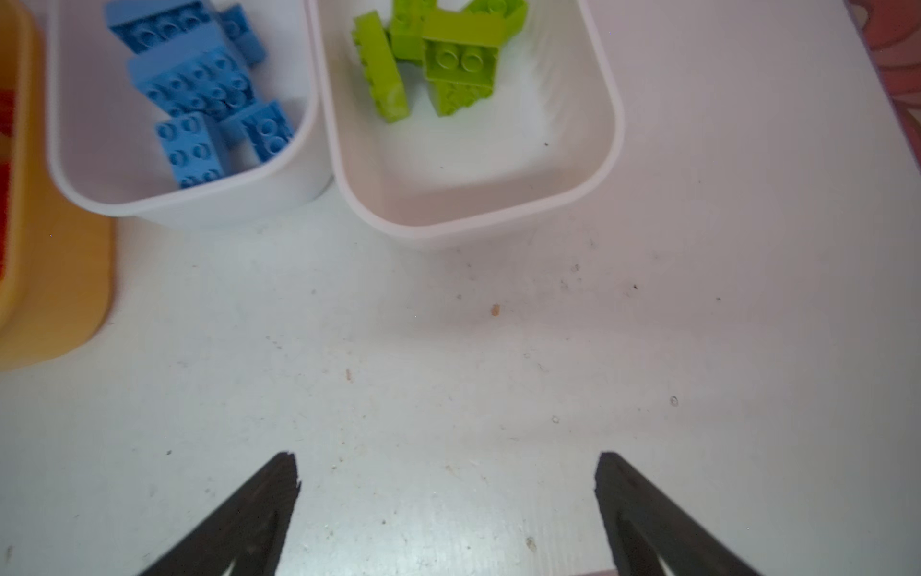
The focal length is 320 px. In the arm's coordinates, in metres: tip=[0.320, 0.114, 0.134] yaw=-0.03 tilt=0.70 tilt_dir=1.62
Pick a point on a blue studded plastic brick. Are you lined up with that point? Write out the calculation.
Blue studded plastic brick: pixel (190, 137)
Going straight down, the gripper lands at: (452, 411)
Error right in the picture ≈ -0.170 m
Error up in the picture ≈ 0.169 m
Picture right, in the arm's axes = (cos(yaw), sin(yaw)) = (cos(-0.03), sin(-0.03)) = (1.000, -0.030)
Picture up, in the arm's axes = (-sin(yaw), cos(yaw)) = (0.030, 1.000)
Move = error right * picture right + error up * picture up = -0.170 * (1.000, -0.030) + 0.169 * (0.030, 1.000) = (-0.165, 0.174) m
Goal = tip + move = (0.320, 0.114) + (-0.165, 0.174) = (0.155, 0.288) m
Distance to move = sqrt((-0.165)^2 + 0.174^2) = 0.240 m
Lined up (within 0.02 m)? 0.240 >= 0.02, so no
